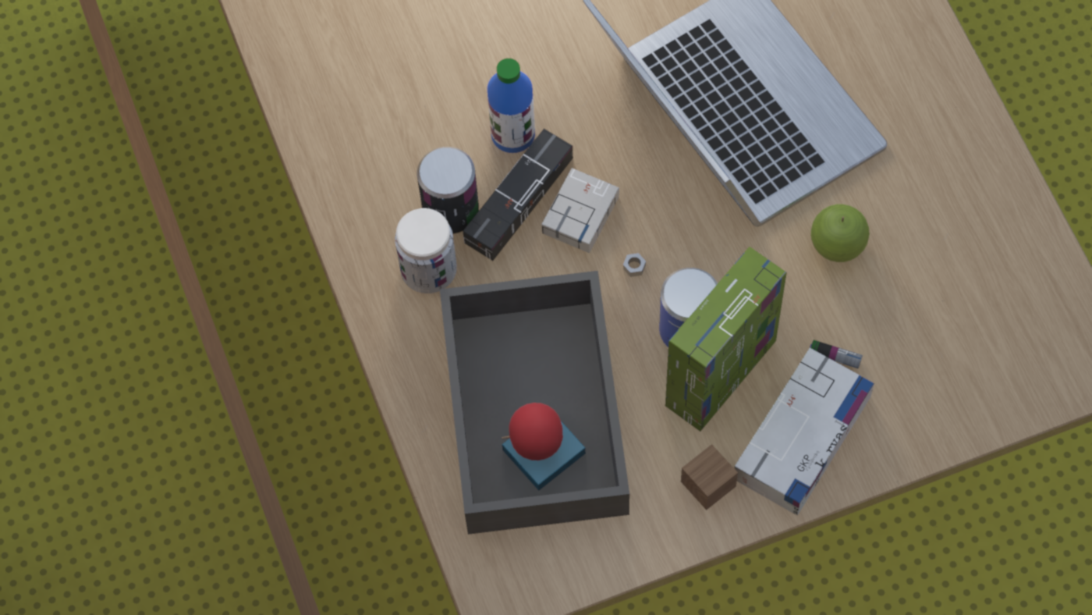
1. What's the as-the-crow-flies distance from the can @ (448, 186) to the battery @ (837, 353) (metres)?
0.53m.
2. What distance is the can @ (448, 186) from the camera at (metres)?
3.04m.
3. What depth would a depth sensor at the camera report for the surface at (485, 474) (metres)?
2.99m.
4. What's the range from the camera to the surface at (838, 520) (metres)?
3.69m.
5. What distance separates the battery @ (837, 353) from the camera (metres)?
3.03m.
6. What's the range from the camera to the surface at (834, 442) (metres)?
2.96m.
